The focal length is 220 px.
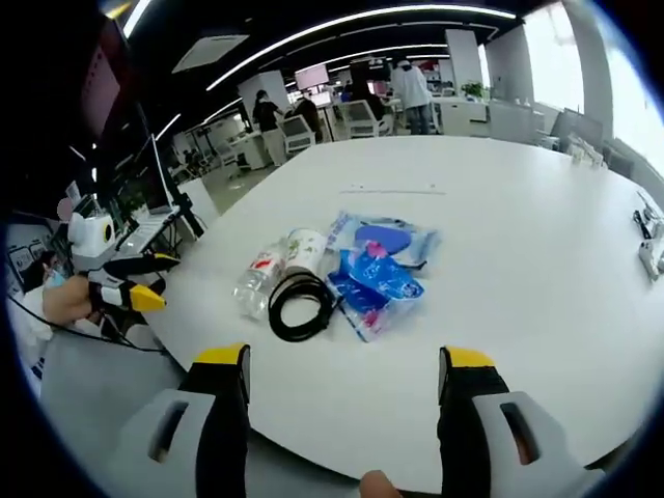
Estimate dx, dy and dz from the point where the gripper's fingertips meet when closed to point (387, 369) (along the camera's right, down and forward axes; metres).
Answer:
(0.042, 0.086, 0.106)

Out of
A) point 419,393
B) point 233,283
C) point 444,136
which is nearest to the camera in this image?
point 419,393

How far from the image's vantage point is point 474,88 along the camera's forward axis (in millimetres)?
2082

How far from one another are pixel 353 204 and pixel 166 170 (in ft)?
2.182

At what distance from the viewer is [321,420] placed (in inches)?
7.89

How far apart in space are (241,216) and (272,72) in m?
6.291

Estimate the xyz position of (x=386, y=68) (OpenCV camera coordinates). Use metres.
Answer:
(0.634, -2.682, 2.312)

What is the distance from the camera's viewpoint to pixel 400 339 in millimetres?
260

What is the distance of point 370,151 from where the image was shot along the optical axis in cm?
83.6

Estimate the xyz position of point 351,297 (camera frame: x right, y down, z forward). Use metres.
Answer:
(0.012, 0.066, 0.317)

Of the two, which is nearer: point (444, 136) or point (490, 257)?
point (490, 257)

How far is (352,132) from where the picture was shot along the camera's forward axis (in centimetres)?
263.9

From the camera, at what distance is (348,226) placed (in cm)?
44.6

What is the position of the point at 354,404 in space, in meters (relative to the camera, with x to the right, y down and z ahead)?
(0.013, 0.176, 0.210)

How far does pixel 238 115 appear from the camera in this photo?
4.719m

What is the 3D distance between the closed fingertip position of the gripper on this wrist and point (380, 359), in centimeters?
14.6

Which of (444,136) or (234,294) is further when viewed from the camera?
(444,136)

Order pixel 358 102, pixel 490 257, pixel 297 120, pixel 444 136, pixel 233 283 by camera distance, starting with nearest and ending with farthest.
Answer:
pixel 490 257 < pixel 233 283 < pixel 444 136 < pixel 358 102 < pixel 297 120

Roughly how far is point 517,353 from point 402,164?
0.642 meters

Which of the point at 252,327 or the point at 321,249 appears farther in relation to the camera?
the point at 321,249

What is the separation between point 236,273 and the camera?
445mm

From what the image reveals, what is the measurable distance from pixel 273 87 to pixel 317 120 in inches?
146.16

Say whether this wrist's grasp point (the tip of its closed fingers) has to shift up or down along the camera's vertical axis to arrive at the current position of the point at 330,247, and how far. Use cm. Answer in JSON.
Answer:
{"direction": "up", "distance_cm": 6.5}

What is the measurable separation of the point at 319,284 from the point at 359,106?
261.3cm

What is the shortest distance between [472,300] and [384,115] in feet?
9.378

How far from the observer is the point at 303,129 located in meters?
2.571

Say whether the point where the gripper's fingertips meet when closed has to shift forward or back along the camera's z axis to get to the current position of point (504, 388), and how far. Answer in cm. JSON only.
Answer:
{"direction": "back", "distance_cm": 7.4}
